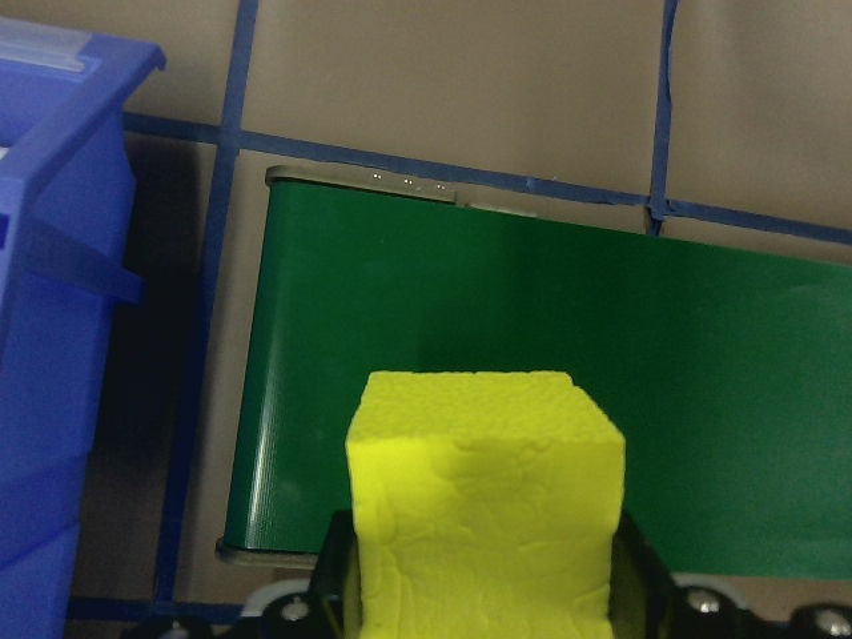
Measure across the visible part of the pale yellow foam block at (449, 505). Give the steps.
True size ≈ 5.8 cm
Opposite edges: (353, 505), (621, 505)
Apparent size = 621 - 353 = 268 px
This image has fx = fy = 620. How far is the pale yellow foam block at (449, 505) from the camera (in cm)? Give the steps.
Depth = focal length * true size / apparent size = 620 * 5.8 / 268 = 13.4 cm
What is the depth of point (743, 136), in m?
0.37
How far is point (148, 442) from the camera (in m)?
0.30
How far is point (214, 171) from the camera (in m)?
0.32
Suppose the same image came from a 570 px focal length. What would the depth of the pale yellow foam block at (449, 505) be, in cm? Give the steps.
Depth = focal length * true size / apparent size = 570 * 5.8 / 268 = 12.3 cm
